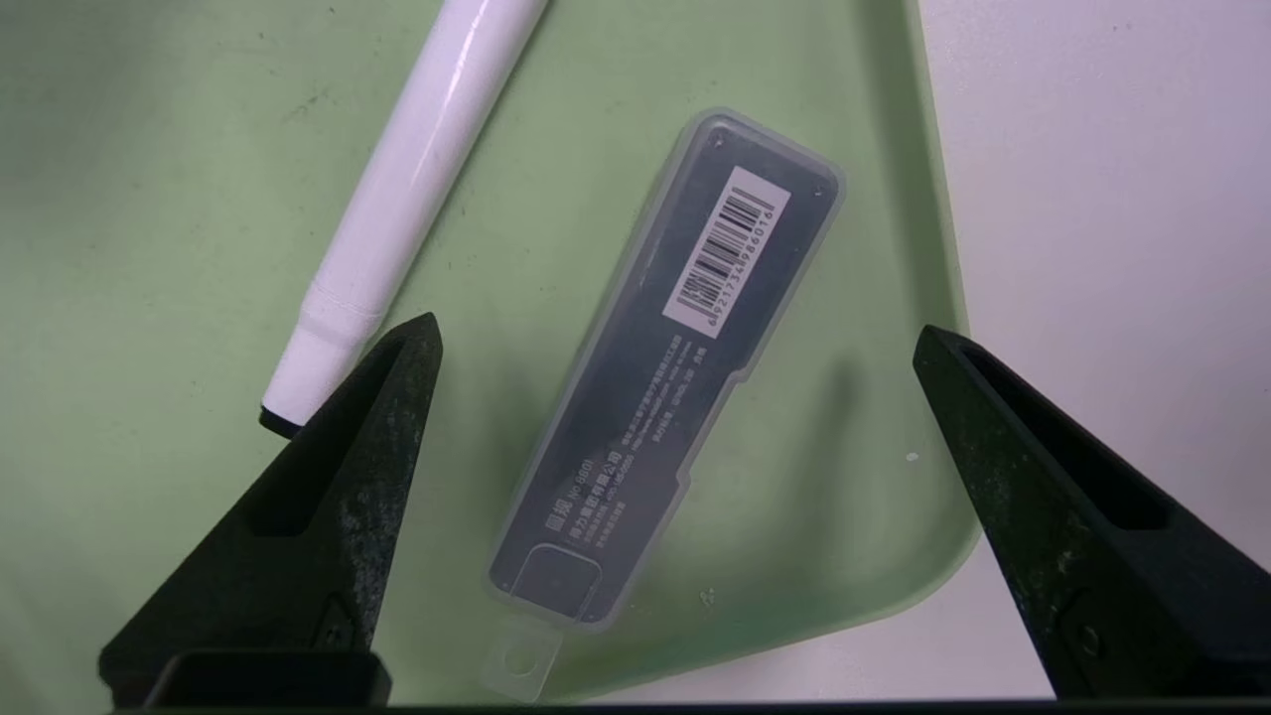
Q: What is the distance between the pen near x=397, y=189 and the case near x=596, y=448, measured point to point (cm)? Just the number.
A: 7
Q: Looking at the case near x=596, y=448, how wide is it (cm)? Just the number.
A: 3
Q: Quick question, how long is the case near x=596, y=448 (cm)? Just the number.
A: 12
